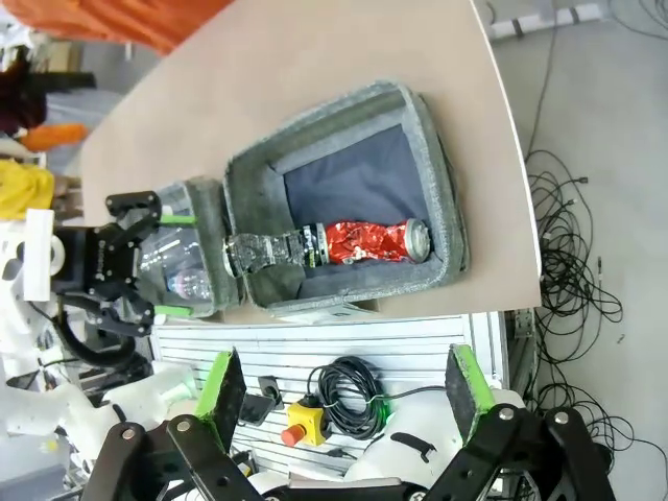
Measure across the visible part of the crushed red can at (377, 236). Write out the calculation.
Real span ~ 4.3 cm
Opposite edges: (377, 224), (377, 259)
Apparent span = 259 - 224 = 35 px
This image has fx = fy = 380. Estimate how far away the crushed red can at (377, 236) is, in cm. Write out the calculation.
Depth = focal length * real span / apparent span = 380 * 4.3 / 35 = 46.7 cm
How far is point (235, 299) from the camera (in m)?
0.602
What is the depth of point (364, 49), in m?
0.456
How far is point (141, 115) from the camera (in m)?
0.776
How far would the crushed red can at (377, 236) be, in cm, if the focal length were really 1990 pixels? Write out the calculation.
Depth = focal length * real span / apparent span = 1990 * 4.3 / 35 = 244.5 cm
